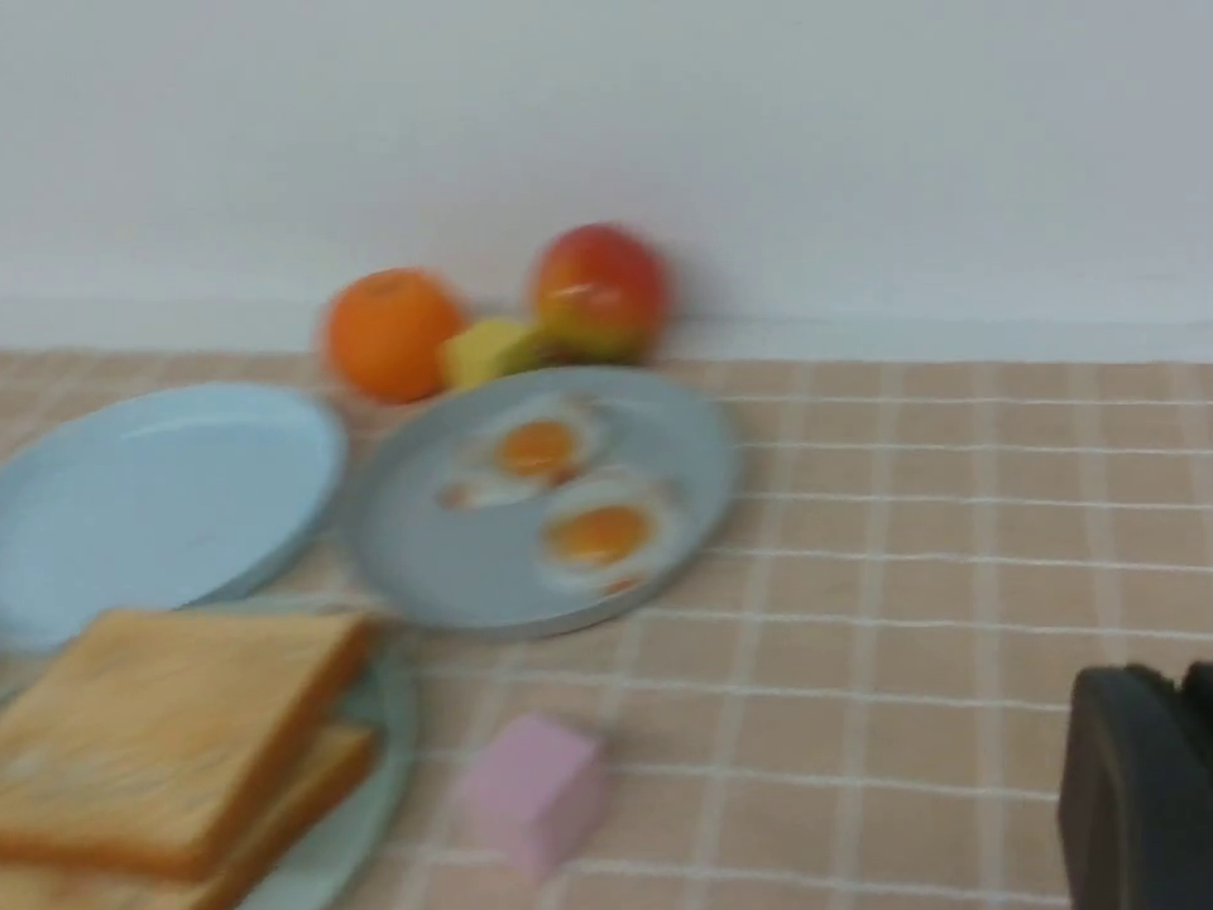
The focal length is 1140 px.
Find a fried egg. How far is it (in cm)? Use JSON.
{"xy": [532, 446], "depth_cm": 56.9}
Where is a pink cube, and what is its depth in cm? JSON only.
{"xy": [532, 791], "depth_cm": 37.5}
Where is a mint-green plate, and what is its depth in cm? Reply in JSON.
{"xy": [346, 825], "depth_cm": 41.0}
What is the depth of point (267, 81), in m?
0.636
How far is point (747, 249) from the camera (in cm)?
64.4
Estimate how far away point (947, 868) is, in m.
0.377
